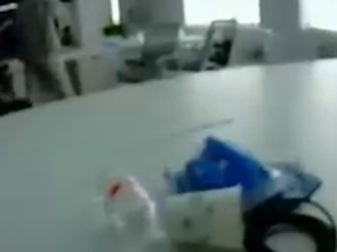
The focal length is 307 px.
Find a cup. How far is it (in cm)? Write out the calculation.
Pixel: (206, 218)
Edges: (164, 218), (242, 218)
Apparent size = 242 - 164 = 78 px
Real size ≈ 8.5 cm
Depth = focal length · real size / apparent size = 307 · 8.5 / 78 = 33.5 cm
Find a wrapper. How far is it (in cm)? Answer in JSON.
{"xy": [128, 205], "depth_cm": 34.7}
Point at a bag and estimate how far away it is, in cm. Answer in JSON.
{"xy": [231, 174], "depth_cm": 41.0}
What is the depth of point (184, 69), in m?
2.754
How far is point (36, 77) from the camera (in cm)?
251.6
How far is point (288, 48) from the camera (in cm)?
292.5
